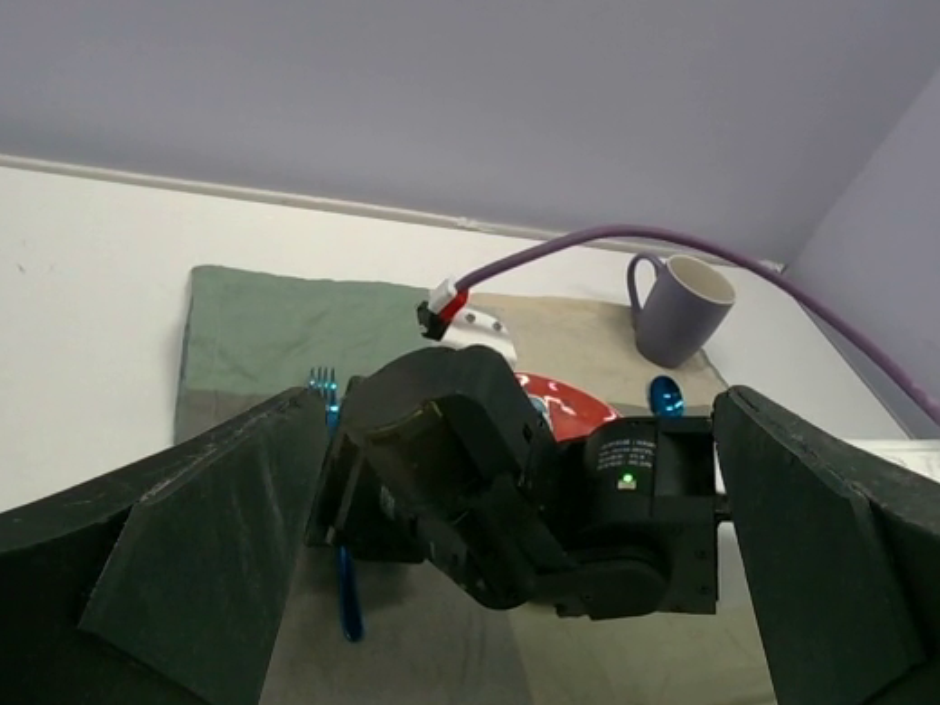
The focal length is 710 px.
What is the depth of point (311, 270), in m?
0.665
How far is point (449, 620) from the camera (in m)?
0.448
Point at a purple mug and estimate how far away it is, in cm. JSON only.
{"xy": [689, 302], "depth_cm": 70.8}
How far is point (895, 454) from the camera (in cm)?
29.4
